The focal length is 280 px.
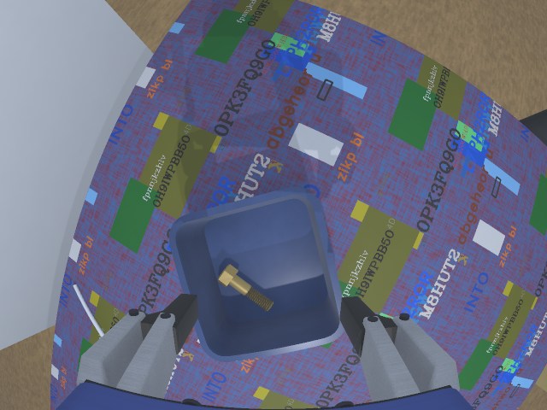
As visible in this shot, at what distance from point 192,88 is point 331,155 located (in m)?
0.16

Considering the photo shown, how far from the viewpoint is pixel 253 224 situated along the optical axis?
265 mm

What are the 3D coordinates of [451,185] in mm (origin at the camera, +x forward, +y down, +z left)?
(255, -21, -191)

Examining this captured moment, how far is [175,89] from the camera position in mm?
276

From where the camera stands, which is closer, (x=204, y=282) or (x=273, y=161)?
(x=204, y=282)

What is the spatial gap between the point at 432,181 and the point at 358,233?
0.10 meters

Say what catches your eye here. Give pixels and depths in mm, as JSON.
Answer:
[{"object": "bin", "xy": [267, 265], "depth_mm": 263}, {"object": "bolt", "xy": [244, 287], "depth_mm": 249}]

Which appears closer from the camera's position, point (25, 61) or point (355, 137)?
point (355, 137)

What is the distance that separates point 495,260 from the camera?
249 millimetres

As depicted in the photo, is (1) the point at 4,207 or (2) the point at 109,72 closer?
(1) the point at 4,207

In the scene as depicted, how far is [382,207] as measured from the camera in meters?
0.26

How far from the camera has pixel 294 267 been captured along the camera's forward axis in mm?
261

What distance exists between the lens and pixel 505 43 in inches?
43.20

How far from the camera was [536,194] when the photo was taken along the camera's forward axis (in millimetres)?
245

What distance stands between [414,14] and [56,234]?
1.86 metres

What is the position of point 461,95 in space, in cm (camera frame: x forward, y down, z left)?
(25.5, -12.8, -22.0)

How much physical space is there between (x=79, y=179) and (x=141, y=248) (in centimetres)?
54.0

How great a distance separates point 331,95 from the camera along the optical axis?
0.27m
